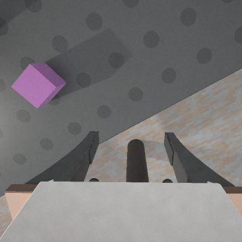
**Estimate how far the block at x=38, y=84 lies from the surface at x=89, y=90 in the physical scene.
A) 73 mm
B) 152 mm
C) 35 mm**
A

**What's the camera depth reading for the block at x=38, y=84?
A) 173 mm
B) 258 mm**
B

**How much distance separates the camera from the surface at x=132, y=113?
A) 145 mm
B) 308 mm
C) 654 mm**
B

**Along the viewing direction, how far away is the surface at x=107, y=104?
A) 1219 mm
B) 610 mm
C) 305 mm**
C

